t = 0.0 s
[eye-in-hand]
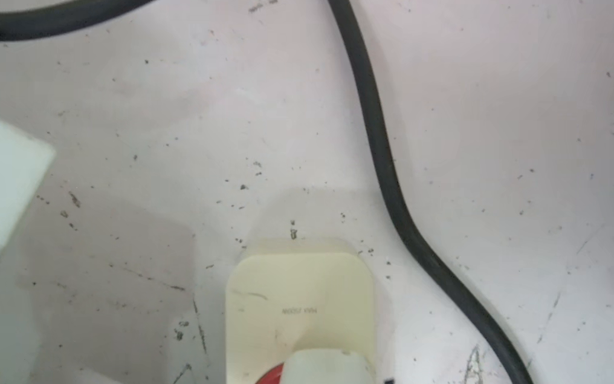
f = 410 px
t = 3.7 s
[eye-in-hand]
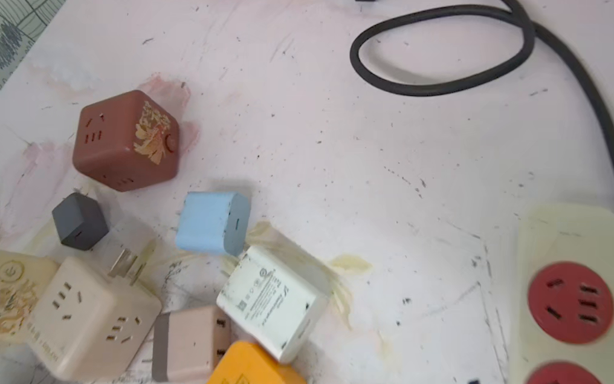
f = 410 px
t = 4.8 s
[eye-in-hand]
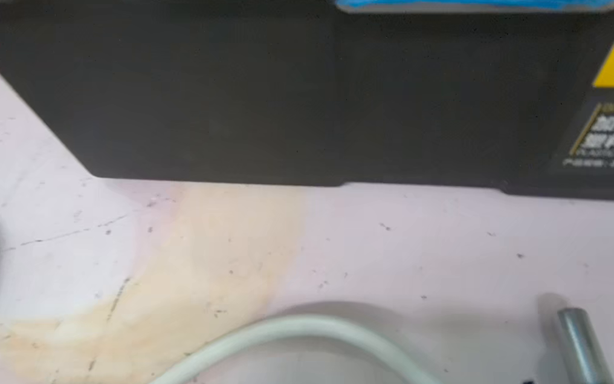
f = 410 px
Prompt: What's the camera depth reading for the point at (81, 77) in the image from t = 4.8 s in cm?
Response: 14.6 cm

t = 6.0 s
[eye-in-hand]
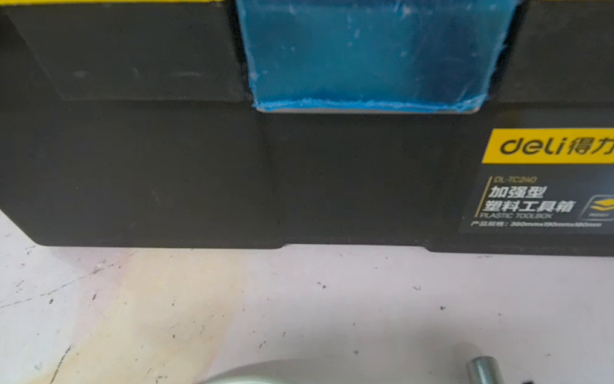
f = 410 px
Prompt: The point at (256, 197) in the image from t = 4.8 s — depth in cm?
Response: 19.4 cm

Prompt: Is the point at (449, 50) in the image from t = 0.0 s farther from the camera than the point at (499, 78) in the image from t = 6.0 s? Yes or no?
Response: yes

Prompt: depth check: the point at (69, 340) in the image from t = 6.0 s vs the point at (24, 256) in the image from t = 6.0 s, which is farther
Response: the point at (24, 256) in the image from t = 6.0 s

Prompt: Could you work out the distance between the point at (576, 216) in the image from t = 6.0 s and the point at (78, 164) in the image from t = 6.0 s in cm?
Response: 19.9 cm

